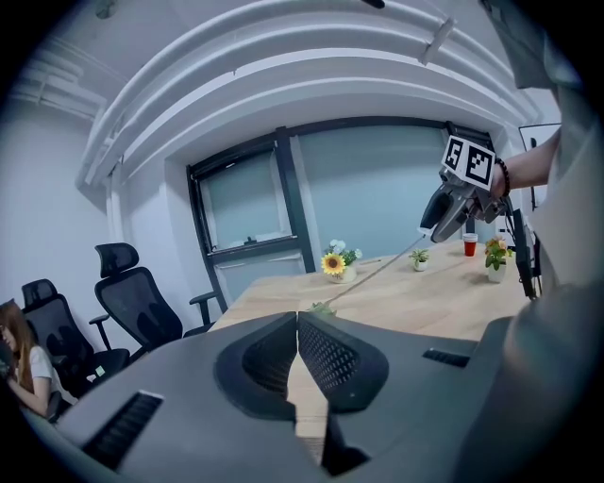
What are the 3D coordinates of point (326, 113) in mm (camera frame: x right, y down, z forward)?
(194, -935, 810)

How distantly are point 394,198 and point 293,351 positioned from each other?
4.159 feet

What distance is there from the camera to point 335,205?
106.1 cm

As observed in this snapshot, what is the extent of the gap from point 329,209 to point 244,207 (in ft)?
2.289

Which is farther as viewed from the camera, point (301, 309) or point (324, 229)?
point (324, 229)

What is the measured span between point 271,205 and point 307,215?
0.301 meters

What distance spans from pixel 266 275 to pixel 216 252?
49.5cm

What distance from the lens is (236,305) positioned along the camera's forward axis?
0.563m

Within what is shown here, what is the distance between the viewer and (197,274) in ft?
3.371

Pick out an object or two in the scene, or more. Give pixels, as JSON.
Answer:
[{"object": "thin tape", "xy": [382, 267]}]

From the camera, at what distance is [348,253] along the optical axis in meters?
0.552

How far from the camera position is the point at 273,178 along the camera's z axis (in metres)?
1.056

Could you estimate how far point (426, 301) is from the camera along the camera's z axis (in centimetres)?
32.0

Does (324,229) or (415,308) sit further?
(324,229)

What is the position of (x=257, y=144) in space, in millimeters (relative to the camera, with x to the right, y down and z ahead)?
(-332, -771, 965)

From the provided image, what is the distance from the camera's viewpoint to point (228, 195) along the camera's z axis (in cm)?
112.4

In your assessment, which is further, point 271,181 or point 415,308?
point 271,181

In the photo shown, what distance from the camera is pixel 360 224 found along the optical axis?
106.3 centimetres
